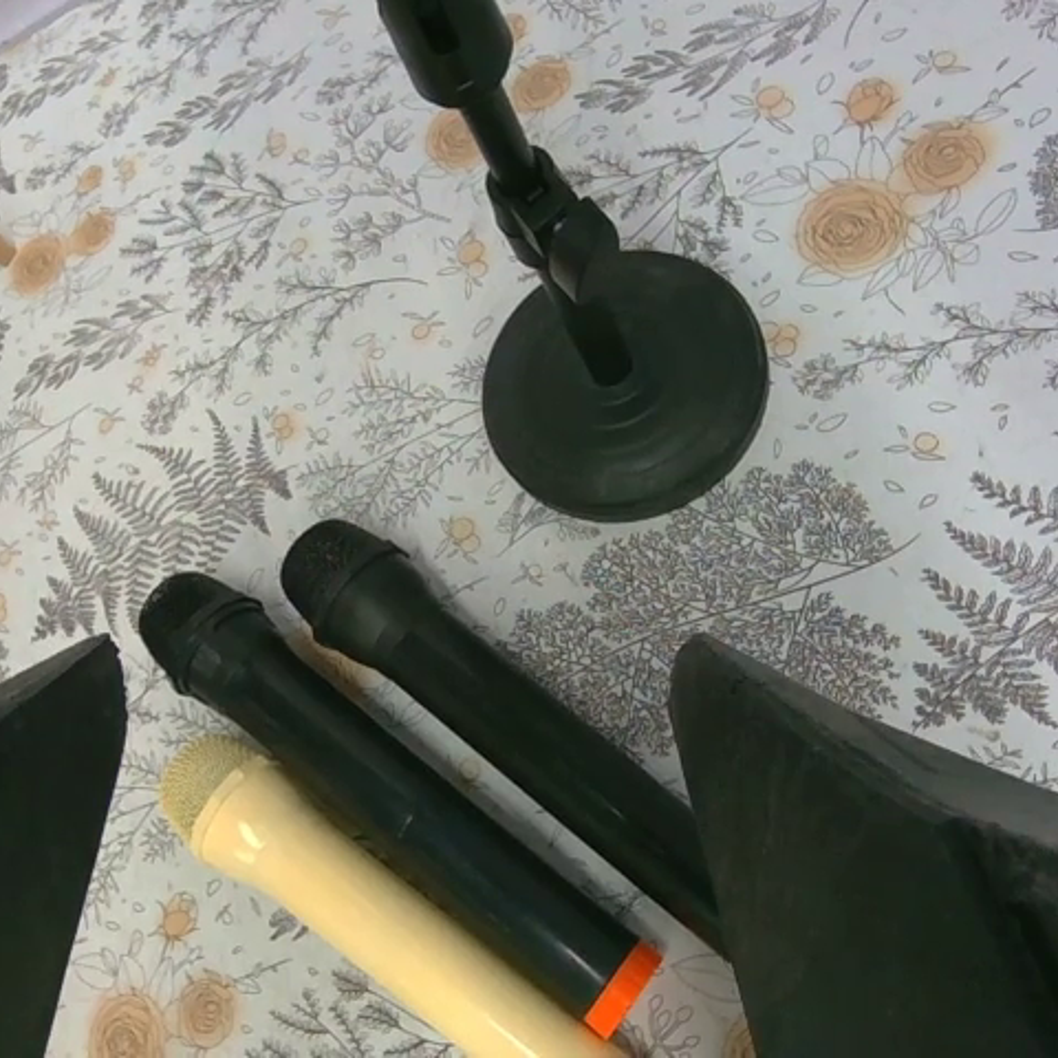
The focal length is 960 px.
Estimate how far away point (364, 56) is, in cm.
48.9
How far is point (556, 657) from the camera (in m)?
0.368
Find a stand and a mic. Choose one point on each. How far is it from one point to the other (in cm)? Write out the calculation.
Stand: pixel (629, 358), depth: about 35.6 cm
Mic: pixel (225, 660), depth: about 37.7 cm
Gap in the image plane: about 19.3 cm
Depth gap = 37.7 - 35.6 = 2.1 cm
Straight-line distance = sqrt(gap in the image plane^2 + depth gap^2) = sqrt(19.3^2 + 2.1^2) = 19.4 cm
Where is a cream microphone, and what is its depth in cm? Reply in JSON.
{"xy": [252, 827], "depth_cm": 35.3}
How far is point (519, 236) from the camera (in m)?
0.264
